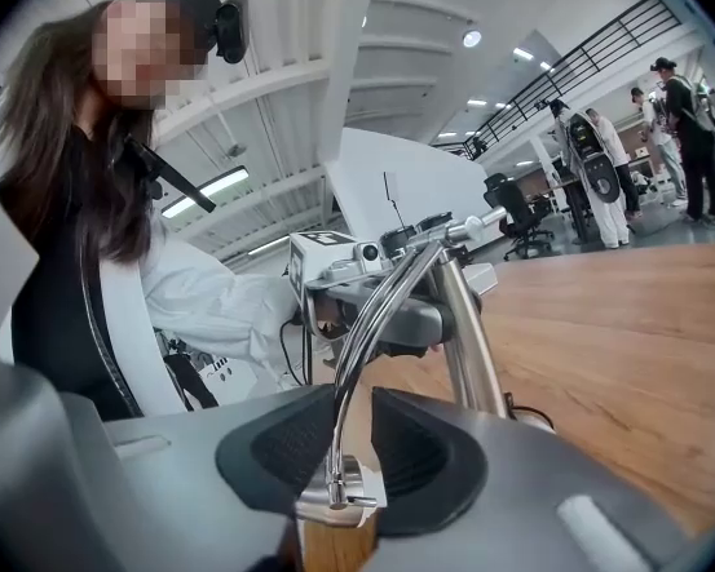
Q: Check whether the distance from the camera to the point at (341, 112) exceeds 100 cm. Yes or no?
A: yes
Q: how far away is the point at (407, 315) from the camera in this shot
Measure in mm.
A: about 106 mm
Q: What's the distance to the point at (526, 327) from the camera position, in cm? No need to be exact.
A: about 34 cm
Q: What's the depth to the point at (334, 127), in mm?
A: about 1964 mm
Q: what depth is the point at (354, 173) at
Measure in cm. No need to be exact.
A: about 326 cm
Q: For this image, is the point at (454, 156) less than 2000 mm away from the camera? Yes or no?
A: no
